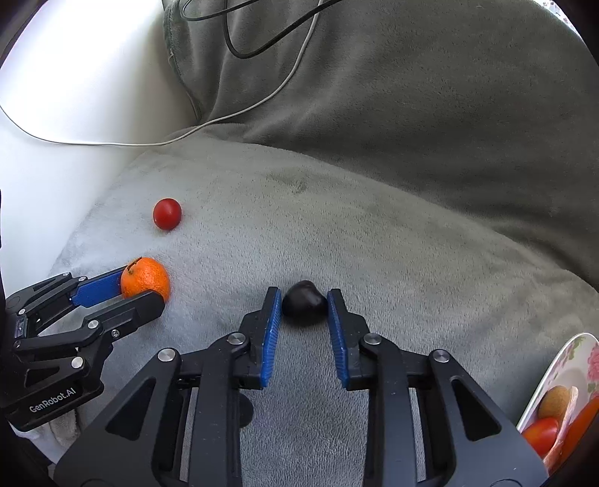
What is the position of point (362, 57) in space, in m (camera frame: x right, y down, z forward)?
(0.047, -0.135, 0.131)

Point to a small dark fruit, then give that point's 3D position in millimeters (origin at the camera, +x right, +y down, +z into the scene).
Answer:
[303, 302], at (2, 34, 115)

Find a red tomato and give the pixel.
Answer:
[541, 435]

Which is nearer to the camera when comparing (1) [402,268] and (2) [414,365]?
(2) [414,365]

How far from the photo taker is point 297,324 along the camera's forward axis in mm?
121

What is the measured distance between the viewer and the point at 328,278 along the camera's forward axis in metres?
0.134

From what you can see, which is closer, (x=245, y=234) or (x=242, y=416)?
(x=242, y=416)

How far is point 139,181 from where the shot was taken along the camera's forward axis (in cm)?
20.9

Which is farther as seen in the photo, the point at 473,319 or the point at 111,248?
the point at 111,248

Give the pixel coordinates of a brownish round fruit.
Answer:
[556, 401]

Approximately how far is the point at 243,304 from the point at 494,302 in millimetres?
164

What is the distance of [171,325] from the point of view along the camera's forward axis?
4.87 inches

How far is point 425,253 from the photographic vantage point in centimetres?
13.6

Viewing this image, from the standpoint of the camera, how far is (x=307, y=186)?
0.580 feet

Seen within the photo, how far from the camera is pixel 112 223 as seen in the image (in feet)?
0.586

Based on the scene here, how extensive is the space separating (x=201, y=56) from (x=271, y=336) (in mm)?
283

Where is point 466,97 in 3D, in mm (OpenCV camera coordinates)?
(117, -98, 110)

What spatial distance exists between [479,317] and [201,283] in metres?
0.180

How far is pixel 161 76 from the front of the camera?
8.25 inches

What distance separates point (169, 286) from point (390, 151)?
0.665ft
